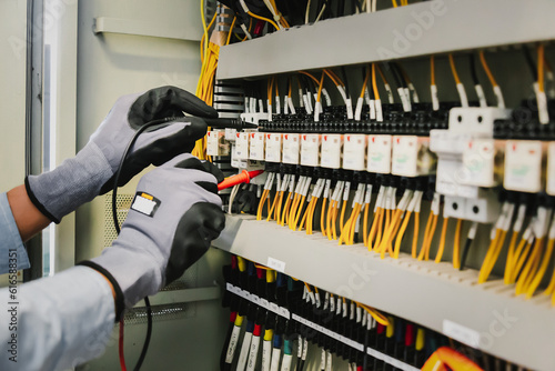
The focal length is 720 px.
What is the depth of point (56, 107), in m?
0.843
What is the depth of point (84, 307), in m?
0.555
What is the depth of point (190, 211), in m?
0.645
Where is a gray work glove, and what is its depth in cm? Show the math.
Position in the image: (114, 144)
Edge pixels: (34, 204), (199, 100)
Span in the image = sqrt((199 - 34)^2 + (204 - 100)^2) = 195 px
Real span ≈ 20.0 cm
Distance from the camera = focal length * real span / span in the image = 720 * 20.0 / 195 = 73.8 cm
